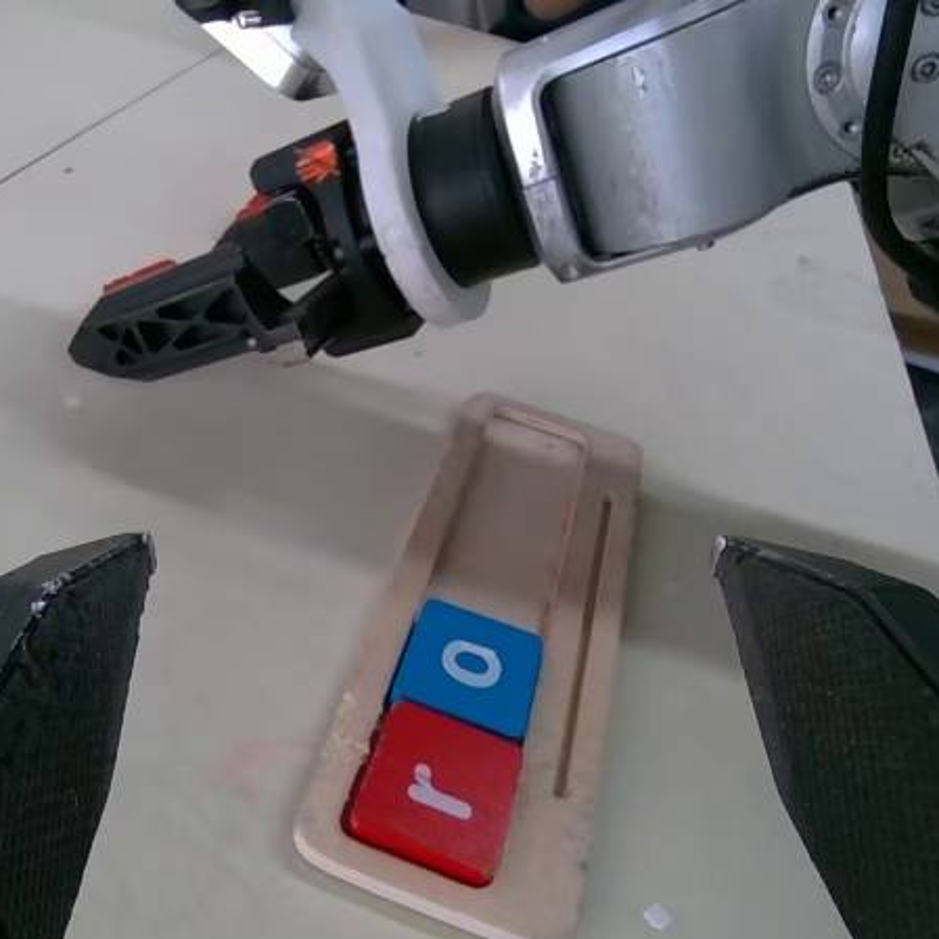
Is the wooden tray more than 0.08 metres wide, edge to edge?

No

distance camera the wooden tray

Roughly 0.219 metres.

